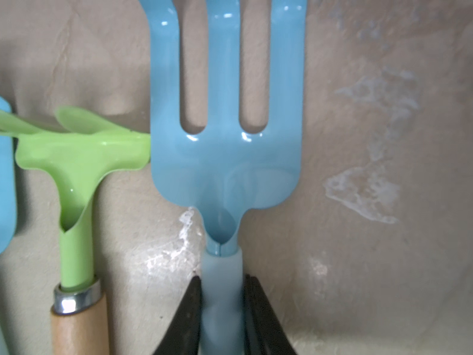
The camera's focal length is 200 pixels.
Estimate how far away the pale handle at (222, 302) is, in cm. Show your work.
Physical size ≈ 1.6 cm
Edges: (202, 302), (242, 302)
Size in pixels = 242 - 202 = 40 px
Distance from the camera = focal length · physical size / size in pixels = 200 · 1.6 / 40 = 8.0 cm
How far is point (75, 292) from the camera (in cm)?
9.6
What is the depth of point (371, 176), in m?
0.087
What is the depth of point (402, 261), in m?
0.089
